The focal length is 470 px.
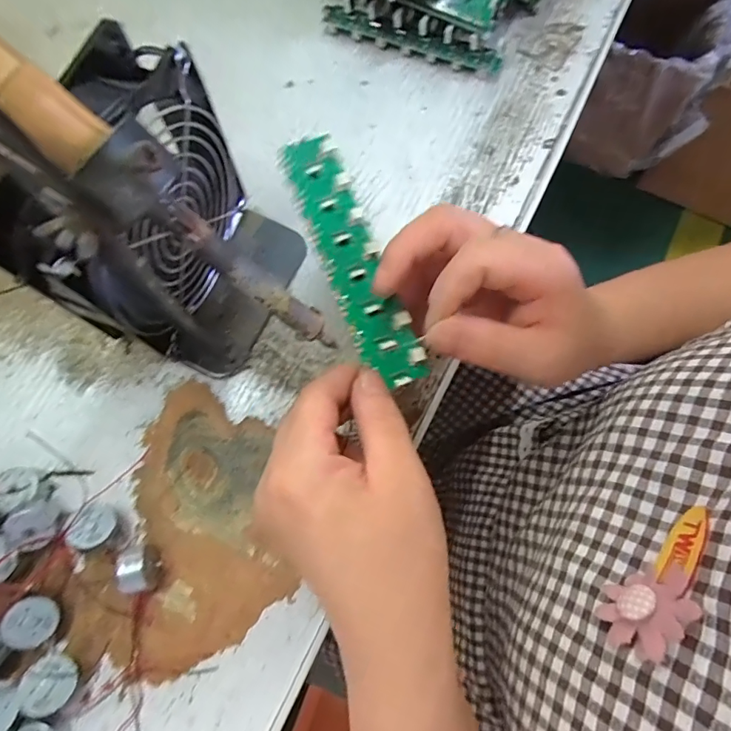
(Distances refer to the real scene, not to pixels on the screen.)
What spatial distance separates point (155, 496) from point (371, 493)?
0.515 ft

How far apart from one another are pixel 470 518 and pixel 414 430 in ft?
0.53

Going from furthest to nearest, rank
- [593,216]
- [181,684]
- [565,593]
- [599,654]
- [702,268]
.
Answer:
[593,216]
[702,268]
[181,684]
[565,593]
[599,654]

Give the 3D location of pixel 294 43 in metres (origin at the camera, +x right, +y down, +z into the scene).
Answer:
(-0.053, -0.244, 0.352)

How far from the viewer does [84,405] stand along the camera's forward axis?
0.918 feet

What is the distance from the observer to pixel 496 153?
32.9cm

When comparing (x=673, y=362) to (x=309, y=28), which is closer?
(x=673, y=362)

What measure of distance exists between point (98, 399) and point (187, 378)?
0.05m

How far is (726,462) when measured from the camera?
19.5cm

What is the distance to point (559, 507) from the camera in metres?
0.26

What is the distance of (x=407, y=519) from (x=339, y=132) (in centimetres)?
27.7

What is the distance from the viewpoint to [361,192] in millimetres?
319

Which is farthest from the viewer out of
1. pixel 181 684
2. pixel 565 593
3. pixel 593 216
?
pixel 593 216

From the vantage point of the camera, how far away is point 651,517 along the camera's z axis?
0.21 metres

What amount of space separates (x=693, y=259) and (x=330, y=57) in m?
0.30

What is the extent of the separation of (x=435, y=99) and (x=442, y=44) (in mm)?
39

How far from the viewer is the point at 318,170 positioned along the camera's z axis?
0.790 feet

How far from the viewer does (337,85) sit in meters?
0.35

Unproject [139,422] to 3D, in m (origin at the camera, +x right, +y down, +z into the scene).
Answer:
(-0.136, 0.034, 0.279)

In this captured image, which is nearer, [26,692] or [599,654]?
[599,654]

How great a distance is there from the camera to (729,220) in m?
1.08

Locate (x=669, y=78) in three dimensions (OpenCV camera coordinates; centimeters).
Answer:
(53.1, -50.1, 81.4)

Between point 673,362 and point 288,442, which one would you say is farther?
point 673,362
